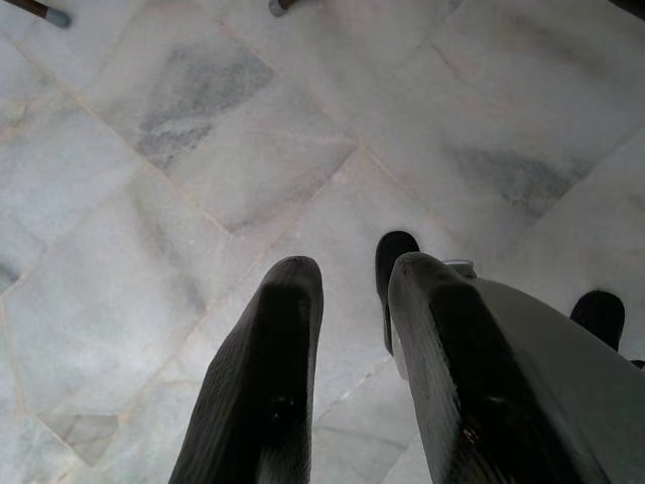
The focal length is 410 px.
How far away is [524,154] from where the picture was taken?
61.8 cm

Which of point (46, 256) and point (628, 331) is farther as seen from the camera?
point (46, 256)

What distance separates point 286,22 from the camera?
25.40 inches

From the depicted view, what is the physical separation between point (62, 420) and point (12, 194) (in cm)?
39.4

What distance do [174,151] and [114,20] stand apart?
0.24 metres

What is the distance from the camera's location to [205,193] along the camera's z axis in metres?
0.66

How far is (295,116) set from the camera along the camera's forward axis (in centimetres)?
64.5

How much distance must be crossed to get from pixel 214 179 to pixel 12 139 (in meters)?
0.36

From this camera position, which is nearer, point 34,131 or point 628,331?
point 628,331

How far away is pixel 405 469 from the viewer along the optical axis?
2.079 feet

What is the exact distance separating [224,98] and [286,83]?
0.10 metres

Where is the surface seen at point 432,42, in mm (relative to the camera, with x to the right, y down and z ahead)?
(165, -307, 627)

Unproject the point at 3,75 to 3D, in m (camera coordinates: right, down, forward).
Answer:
(-0.545, -0.284, 0.690)

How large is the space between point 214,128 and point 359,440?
1.787 ft

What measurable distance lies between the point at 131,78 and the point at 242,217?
297 mm

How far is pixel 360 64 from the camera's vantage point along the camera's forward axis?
0.64m

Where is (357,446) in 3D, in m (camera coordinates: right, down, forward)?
(0.050, 0.319, 0.640)

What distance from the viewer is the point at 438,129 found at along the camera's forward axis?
24.69 inches

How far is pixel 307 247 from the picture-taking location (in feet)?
2.11

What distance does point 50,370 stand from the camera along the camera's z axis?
688 mm
